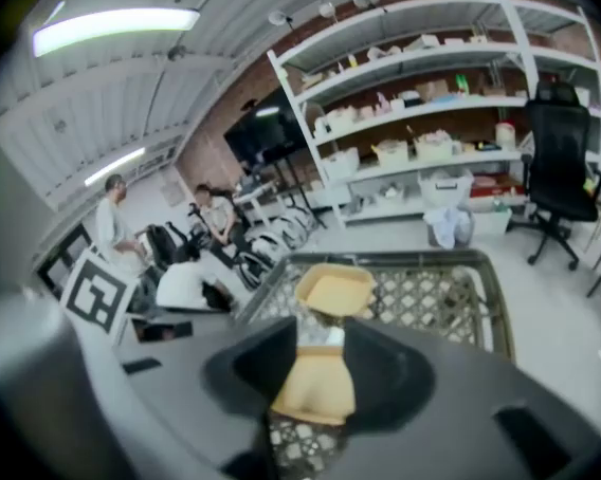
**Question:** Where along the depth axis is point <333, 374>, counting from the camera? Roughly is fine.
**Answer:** around 22 centimeters

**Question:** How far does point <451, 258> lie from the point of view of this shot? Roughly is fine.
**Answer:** around 27 centimeters

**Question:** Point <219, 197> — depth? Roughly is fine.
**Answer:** around 199 centimeters

